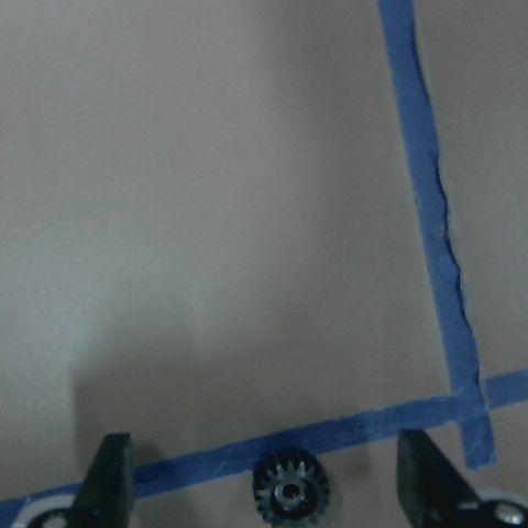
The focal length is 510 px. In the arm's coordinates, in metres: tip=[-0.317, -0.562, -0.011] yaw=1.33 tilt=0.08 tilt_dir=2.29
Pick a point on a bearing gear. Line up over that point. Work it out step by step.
Bearing gear: pixel (289, 483)
Spot straight below the gripper: (262, 448)
Gap right in the picture ≈ 0.007 m
Gap up in the picture ≈ -0.007 m
Picture right, in the arm's axes = (cos(yaw), sin(yaw)) = (cos(1.33), sin(1.33)) = (0.238, 0.971)
Picture up, in the arm's axes = (-sin(yaw), cos(yaw)) = (-0.971, 0.238)
Move = gap right × picture right + gap up × picture up = 0.007 × (0.238, 0.971) + (-0.007) × (-0.971, 0.238) = (0.008, 0.005) m
Goal = tip + move = (-0.317, -0.562) + (0.008, 0.005) = (-0.309, -0.557) m
Distance to move = √(0.008² + 0.005²) = 0.009 m
Lined up before the move (within 0.02 m)? 0.009 < 0.02, so yes
